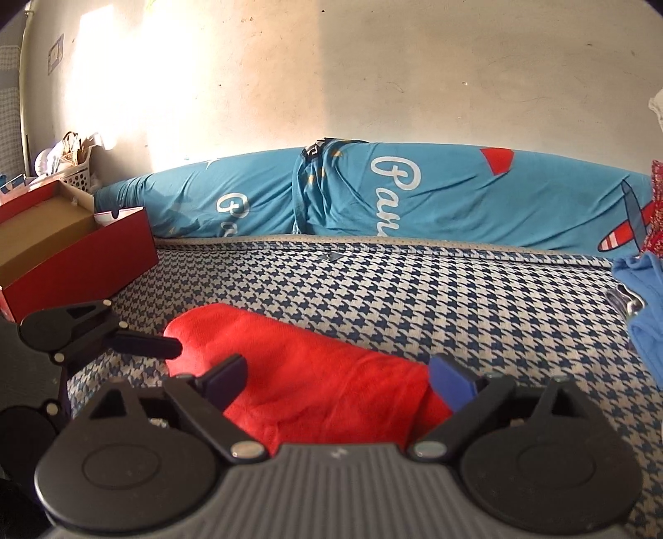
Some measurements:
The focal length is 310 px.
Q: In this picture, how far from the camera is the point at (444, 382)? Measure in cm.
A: 12.4 centimeters
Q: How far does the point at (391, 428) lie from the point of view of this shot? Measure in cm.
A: 15.6 centimeters
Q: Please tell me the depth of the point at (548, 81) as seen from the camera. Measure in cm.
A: 37.9 centimeters
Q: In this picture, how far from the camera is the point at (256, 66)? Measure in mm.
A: 519 millimeters
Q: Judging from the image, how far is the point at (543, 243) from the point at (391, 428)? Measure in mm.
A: 440 millimeters
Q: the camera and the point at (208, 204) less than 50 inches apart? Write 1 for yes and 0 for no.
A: 1
